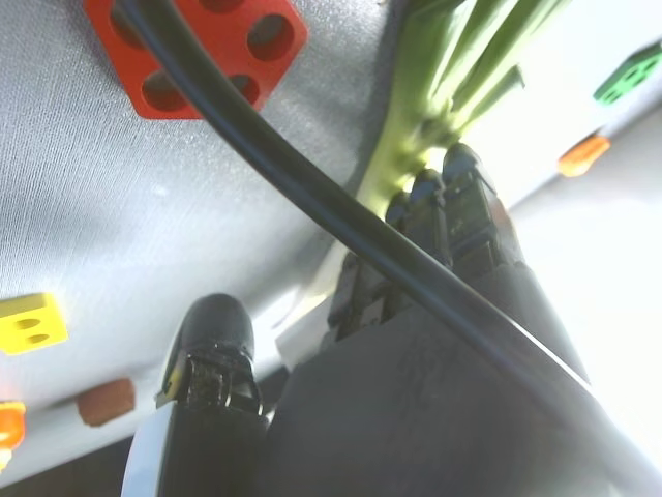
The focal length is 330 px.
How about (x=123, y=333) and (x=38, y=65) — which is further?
(x=123, y=333)

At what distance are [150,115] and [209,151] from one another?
34mm

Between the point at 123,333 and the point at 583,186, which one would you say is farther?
the point at 583,186

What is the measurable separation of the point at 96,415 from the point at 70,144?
0.283m

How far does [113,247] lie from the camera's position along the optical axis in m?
0.143

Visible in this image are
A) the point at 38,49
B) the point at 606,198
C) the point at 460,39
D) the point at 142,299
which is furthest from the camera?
the point at 606,198

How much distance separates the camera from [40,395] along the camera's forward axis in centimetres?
24.5

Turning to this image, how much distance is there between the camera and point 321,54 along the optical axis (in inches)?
4.18

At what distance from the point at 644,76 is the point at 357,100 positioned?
253mm

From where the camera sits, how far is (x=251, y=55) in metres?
0.087

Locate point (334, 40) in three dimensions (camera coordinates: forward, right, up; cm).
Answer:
(10.4, -0.5, 6.8)

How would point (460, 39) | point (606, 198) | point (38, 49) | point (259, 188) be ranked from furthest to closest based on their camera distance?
point (606, 198), point (259, 188), point (460, 39), point (38, 49)

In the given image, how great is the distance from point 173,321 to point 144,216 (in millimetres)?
137

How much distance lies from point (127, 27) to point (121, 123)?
0.105 ft

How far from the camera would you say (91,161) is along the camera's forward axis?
10.2 cm

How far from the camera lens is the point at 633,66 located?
21.7 cm

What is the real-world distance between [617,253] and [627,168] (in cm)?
11.1

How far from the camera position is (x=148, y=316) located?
21.9 cm

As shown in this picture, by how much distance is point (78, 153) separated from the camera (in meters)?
0.098

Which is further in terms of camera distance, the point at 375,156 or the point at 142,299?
the point at 142,299

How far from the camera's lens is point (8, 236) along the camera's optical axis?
110 mm

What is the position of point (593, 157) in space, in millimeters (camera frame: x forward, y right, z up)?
(359, 262, 108)

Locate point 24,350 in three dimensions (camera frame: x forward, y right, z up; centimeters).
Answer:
(16.3, -16.2, -4.6)
